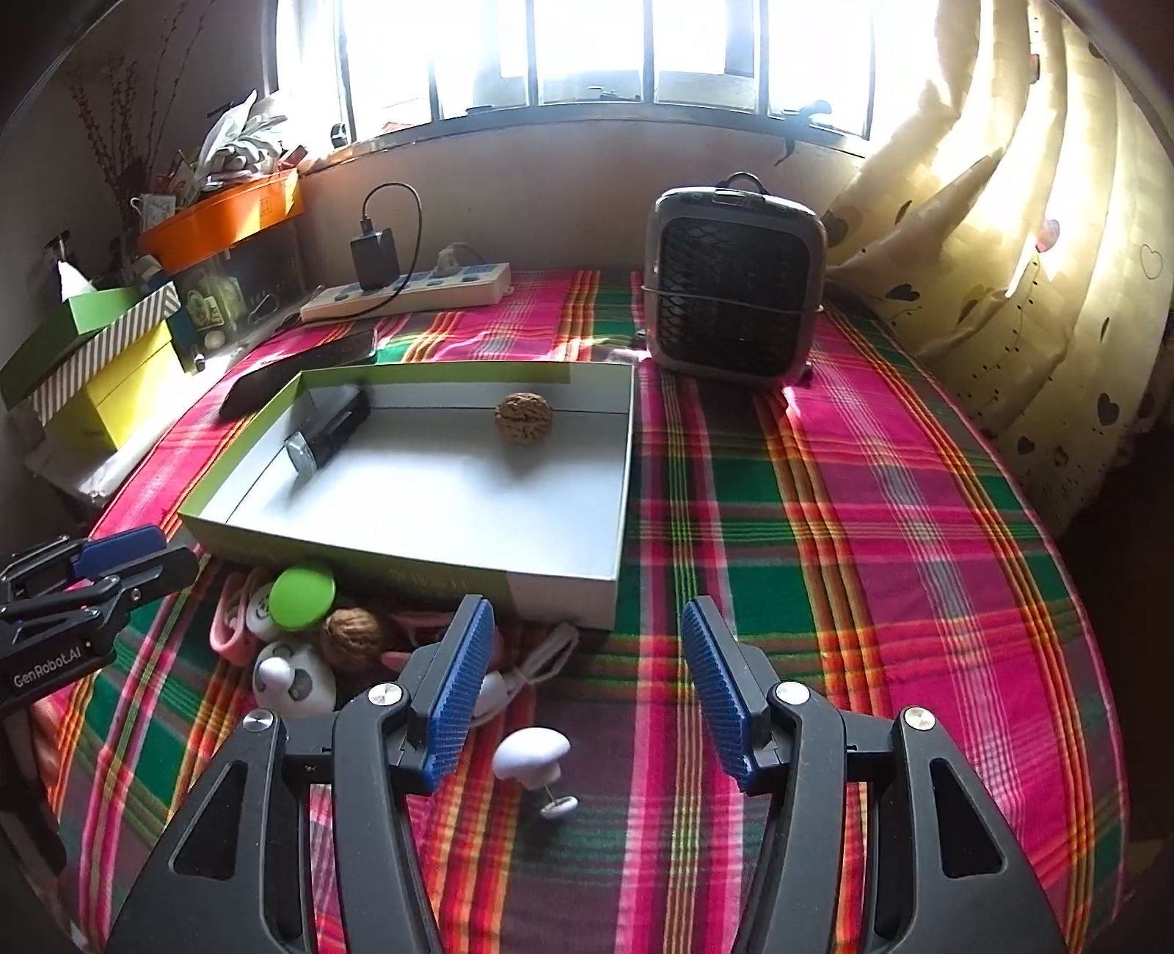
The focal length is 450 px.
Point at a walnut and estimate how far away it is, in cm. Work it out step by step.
Pixel: (523, 419)
Endpoints: (494, 418), (552, 418)
Size in pixels = 552 - 494 = 58 px
Real size ≈ 3.1 cm
Depth = focal length * real size / size in pixels = 450 * 3.1 / 58 = 24.1 cm
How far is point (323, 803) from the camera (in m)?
0.116
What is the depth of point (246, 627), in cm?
15.3
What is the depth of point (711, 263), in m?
0.242
